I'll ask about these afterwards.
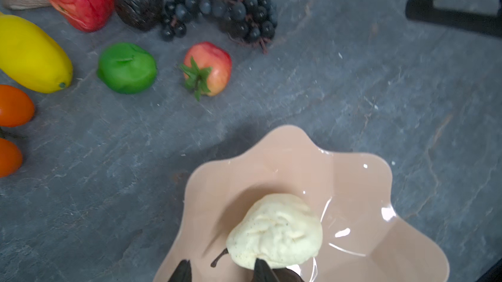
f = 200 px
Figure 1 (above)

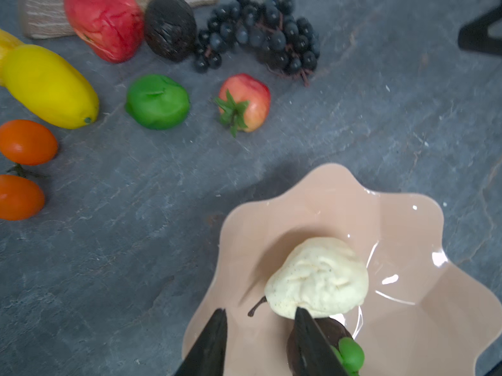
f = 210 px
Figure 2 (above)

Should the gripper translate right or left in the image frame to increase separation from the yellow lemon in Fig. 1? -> right
